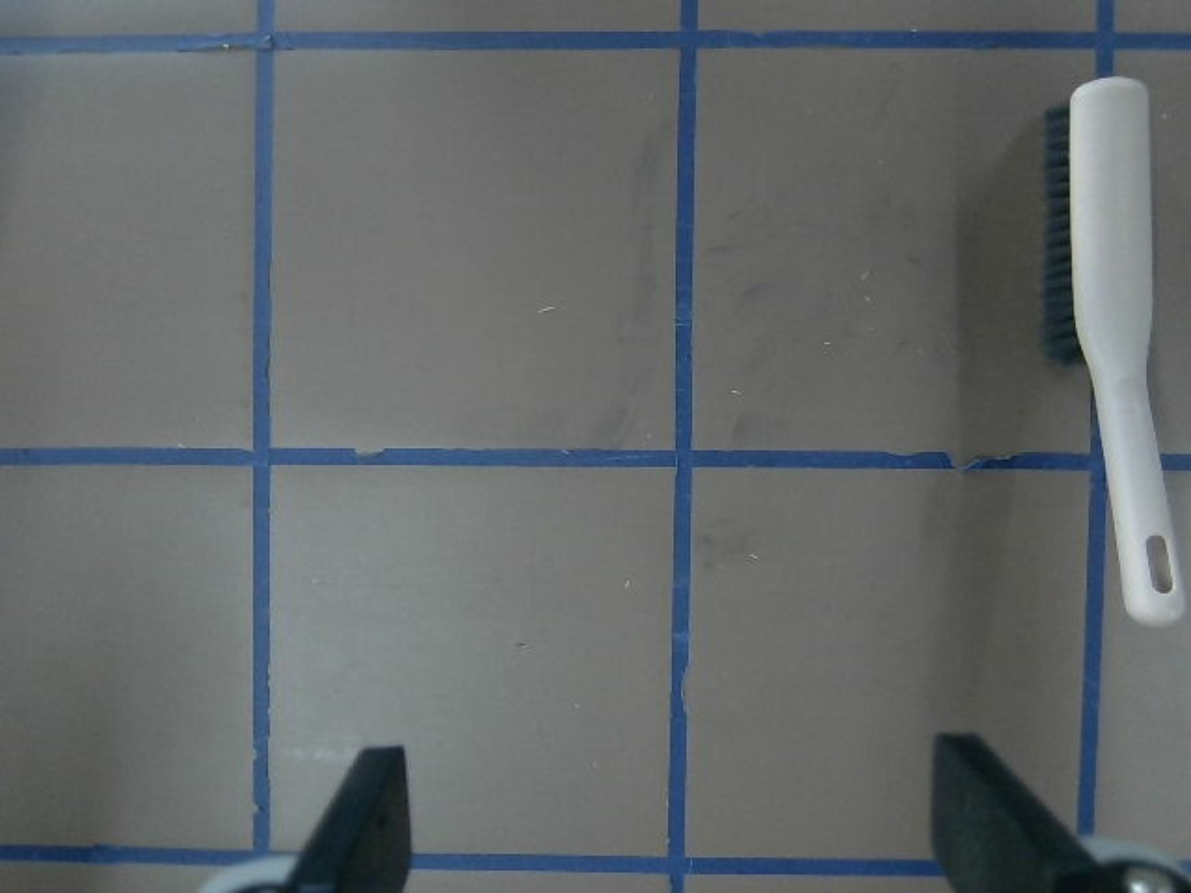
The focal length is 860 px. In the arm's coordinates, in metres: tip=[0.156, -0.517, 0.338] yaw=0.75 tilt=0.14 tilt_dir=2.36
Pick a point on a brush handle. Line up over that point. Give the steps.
Brush handle: pixel (1110, 106)
Going straight down, the gripper lands at: (630, 567)
Error right in the image ≈ 0.246 m
Error up in the image ≈ 0.236 m
Image right, in the arm's axes = (cos(yaw), sin(yaw)) = (cos(0.75), sin(0.75)) = (0.732, 0.682)
Image up, in the arm's axes = (-sin(yaw), cos(yaw)) = (-0.682, 0.732)
Move = error right × image right + error up × image up = 0.246 × (0.732, 0.682) + 0.236 × (-0.682, 0.732) = (0.019, 0.341) m
Goal = tip + move = (0.156, -0.517) + (0.019, 0.341) = (0.175, -0.176) m
Length of the move = √(0.019² + 0.341²) = 0.342 m
Lined up before the move (within 0.02 m)? 0.342 ≥ 0.02, so no
